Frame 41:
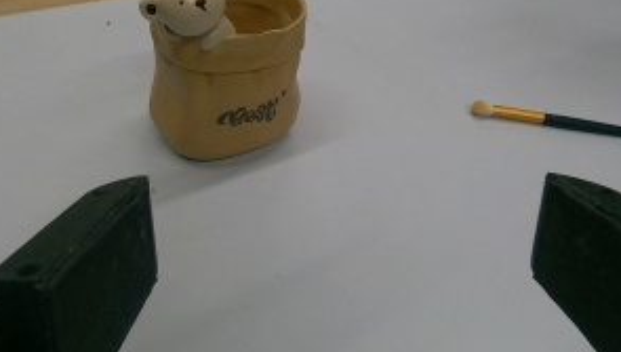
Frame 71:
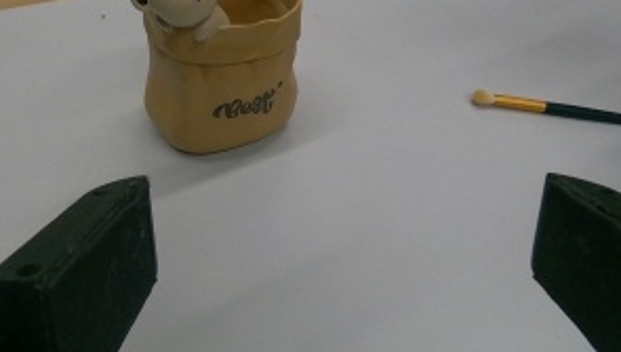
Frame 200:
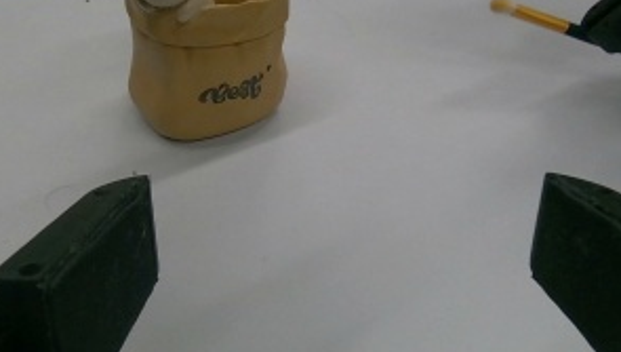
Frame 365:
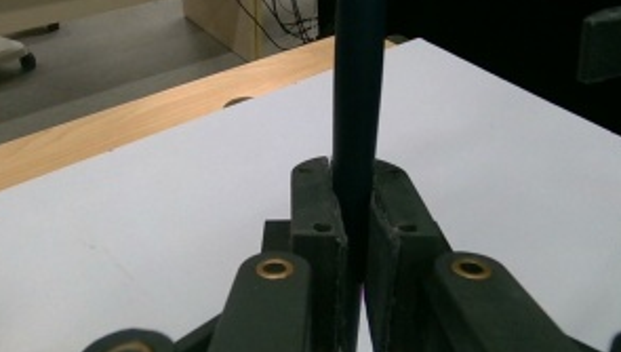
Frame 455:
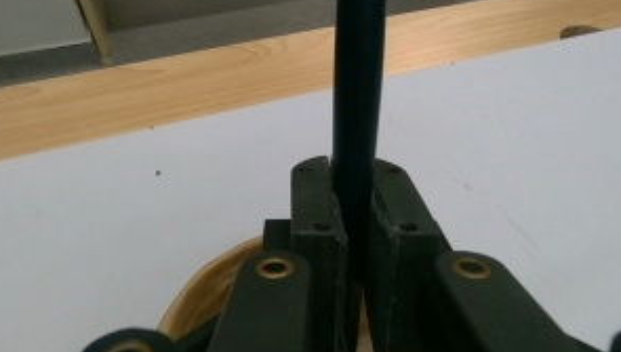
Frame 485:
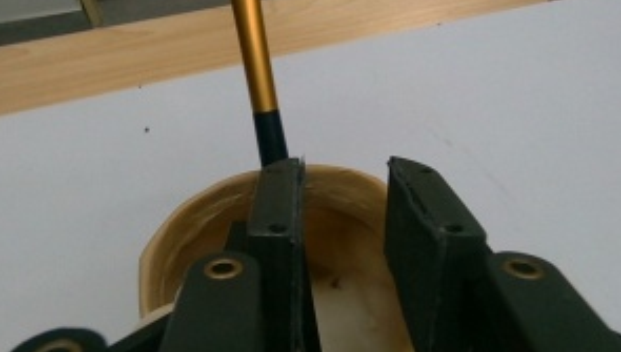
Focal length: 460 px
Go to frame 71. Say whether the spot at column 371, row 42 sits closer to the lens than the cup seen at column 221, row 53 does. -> no
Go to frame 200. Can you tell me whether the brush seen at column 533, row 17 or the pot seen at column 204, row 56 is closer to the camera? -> the pot
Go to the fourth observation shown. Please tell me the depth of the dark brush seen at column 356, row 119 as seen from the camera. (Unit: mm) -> 86 mm
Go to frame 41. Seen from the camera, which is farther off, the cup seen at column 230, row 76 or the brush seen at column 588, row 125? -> the brush
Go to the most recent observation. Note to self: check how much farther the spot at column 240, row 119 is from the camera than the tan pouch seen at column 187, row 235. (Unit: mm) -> 124 mm
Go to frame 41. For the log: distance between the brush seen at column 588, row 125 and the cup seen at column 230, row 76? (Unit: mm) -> 248 mm
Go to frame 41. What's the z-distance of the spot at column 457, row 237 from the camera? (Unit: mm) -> 242 mm
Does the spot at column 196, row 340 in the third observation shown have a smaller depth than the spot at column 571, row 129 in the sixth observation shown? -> yes
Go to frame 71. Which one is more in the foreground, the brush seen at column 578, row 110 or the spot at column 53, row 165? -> the spot at column 53, row 165
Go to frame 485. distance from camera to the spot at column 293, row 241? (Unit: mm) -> 75 mm
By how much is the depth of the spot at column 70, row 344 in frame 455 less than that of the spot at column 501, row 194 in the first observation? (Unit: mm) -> 85 mm
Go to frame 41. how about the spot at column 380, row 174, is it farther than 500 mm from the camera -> no
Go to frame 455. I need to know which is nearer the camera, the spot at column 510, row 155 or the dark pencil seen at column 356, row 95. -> the dark pencil seen at column 356, row 95
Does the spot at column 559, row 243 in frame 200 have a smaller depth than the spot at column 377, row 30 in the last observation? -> yes
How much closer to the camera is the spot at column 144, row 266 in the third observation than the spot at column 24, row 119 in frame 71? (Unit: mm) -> 169 mm
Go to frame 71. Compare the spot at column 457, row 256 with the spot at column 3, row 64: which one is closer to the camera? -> the spot at column 457, row 256
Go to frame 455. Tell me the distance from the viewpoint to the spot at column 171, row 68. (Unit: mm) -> 333 mm
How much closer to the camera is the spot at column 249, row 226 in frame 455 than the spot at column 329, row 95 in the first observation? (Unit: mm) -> 89 mm
